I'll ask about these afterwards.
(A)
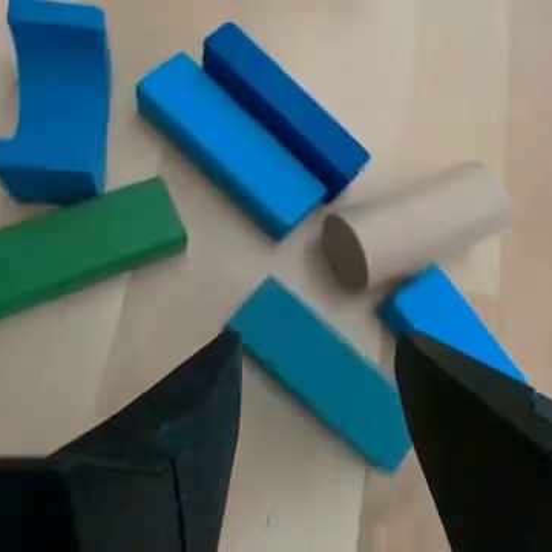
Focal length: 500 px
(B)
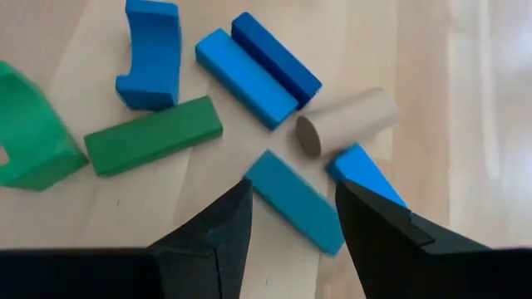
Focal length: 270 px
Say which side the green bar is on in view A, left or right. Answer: left
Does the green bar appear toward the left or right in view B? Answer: left
